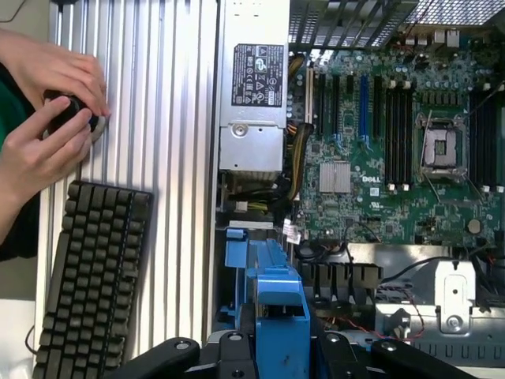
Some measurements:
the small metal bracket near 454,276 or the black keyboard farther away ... black keyboard
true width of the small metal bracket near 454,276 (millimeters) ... 47
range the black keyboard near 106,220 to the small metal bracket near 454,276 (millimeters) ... 455
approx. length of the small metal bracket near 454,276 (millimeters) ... 84
